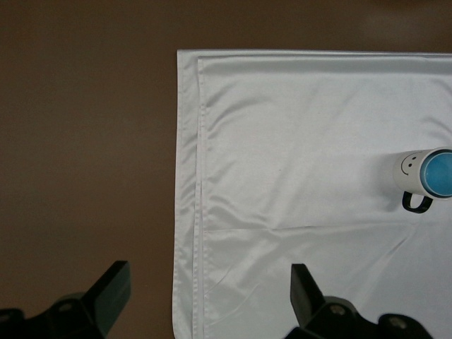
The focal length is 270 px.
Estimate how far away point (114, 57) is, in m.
0.56
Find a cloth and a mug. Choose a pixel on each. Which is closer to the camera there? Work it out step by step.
Cloth: pixel (292, 137), depth: about 56.3 cm
Mug: pixel (422, 172), depth: about 47.5 cm
Comparison: 47.5 < 56.3
Closer to the camera: mug
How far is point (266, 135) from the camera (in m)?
0.56
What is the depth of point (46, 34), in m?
0.56
